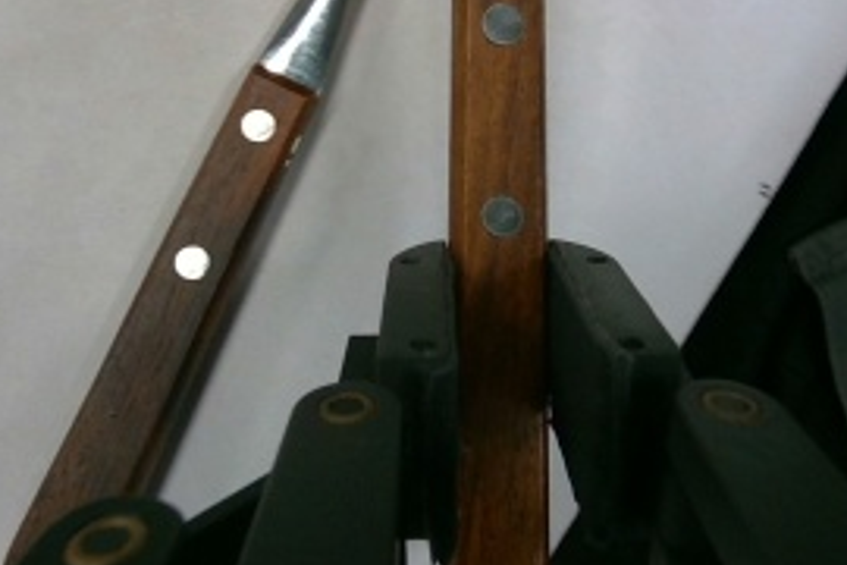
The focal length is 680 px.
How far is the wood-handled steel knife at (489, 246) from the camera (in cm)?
9.4
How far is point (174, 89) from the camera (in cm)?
13.0
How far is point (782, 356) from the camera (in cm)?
19.6
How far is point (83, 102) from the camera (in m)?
0.13
